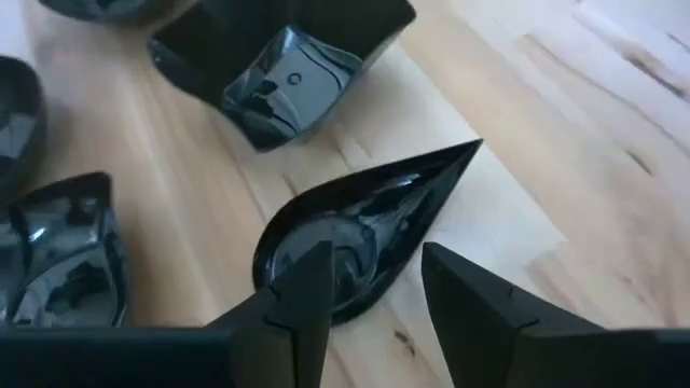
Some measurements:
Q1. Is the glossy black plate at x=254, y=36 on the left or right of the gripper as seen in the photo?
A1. The glossy black plate at x=254, y=36? left.

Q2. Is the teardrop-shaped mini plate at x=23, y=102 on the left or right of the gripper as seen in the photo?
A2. The teardrop-shaped mini plate at x=23, y=102? left.

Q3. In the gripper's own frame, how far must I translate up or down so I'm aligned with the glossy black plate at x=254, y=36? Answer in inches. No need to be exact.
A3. Move the gripper 3 in up.

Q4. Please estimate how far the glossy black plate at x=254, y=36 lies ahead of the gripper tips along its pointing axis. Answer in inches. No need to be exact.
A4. 3 in or so.

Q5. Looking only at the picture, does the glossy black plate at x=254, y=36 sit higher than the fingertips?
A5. Yes.

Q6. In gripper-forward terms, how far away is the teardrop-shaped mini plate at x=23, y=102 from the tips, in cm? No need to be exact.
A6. The teardrop-shaped mini plate at x=23, y=102: 7 cm.

